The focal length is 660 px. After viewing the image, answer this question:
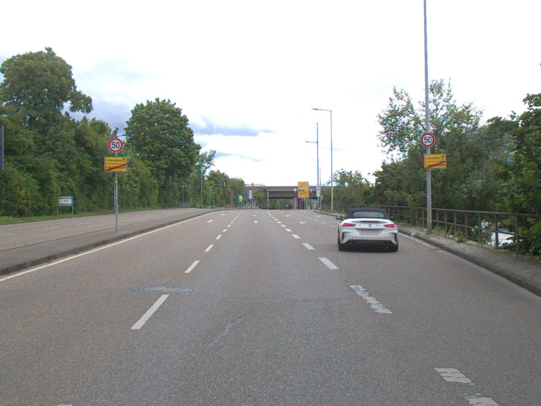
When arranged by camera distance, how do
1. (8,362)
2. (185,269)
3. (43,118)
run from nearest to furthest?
(8,362), (185,269), (43,118)

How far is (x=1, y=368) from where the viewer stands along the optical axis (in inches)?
238

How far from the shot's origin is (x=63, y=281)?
1221cm

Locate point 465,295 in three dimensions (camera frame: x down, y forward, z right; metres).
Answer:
(1.46, 10.75, 3.24)

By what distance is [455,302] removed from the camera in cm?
1006

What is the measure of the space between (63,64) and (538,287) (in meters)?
52.2

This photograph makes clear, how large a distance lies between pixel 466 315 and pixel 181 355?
14.1ft

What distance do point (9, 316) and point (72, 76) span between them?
1958 inches

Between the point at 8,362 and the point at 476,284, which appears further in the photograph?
the point at 476,284

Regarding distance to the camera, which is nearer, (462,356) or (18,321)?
(462,356)

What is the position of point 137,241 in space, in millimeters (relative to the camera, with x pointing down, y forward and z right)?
(1304, 23731, -4723)

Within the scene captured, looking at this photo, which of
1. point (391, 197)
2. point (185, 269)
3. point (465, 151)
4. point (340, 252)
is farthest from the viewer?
point (391, 197)

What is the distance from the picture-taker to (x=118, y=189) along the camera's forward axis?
236ft

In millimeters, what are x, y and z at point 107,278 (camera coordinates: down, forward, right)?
(1370, 12674, -3086)

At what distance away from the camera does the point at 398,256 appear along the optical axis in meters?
18.6

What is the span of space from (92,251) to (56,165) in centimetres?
3450

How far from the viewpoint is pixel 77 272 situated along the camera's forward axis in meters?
13.9

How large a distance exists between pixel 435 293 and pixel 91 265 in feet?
26.7

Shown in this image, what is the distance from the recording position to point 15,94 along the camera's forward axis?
52759mm

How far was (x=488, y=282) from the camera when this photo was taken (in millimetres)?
12557

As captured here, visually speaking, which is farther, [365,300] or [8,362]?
[365,300]

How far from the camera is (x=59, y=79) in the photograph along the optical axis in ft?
178

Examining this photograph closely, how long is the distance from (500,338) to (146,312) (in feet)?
14.9
